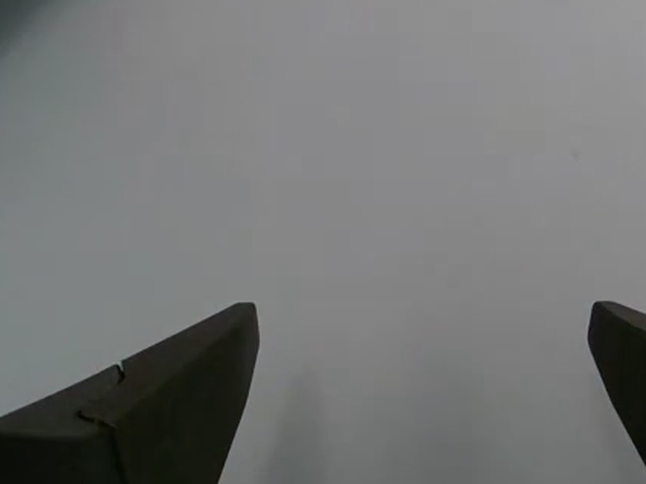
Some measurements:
If you measured from the camera, would pixel (193,151) or pixel (289,371) be closer? Reply in plain English.
Going with pixel (289,371).
What's the spatial distance between pixel (129,463) and pixel (633,260)? No need to be exact. Reply in plain English.
Straight line: 15 cm.
Please report the distance between the lens and pixel (633,260). No need to be exact. Reply in plain English.
Approximately 15 cm.
Does pixel (29,145) lie beyond 38 cm of the camera? Write 1 for yes and 0 for no.
0
Which of pixel (129,463) and pixel (432,385) is at the greater distance from the camera? Reply in plain English.
The farther one is pixel (432,385).
What's the distance from my viewpoint to pixel (637,25)? No need to be exact. Reply in plain English.
That's 23 cm.
Give an estimate of the distance between pixel (193,151) and pixel (289,371). No need to be exact. Reply in plain English.
About 11 cm, straight-line.
